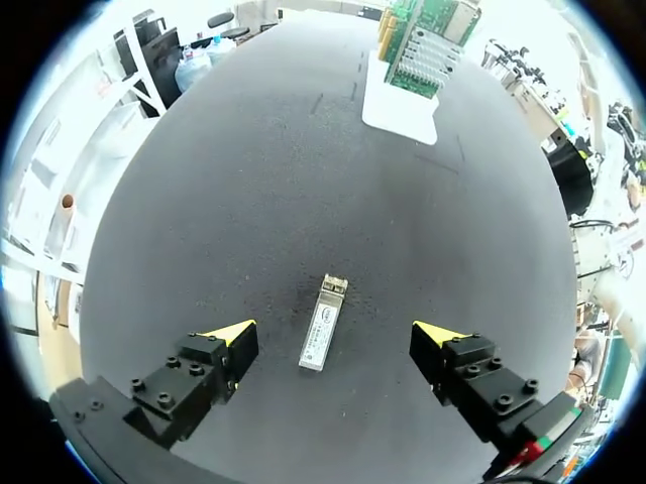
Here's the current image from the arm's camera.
Question: Along the viewing direction, how far away is the optical module at (x=325, y=323)?
A) 0.200 m B) 0.115 m
Answer: B)

Question: Where along the depth axis is the spot at pixel (x=513, y=286), counting from the camera?
A) 0.151 m B) 0.079 m
Answer: A)

Question: Identify whichever of the spot at pixel (x=274, y=307) and the spot at pixel (x=448, y=138) lies farther from the camera.
A) the spot at pixel (x=274, y=307) B) the spot at pixel (x=448, y=138)
Answer: B)

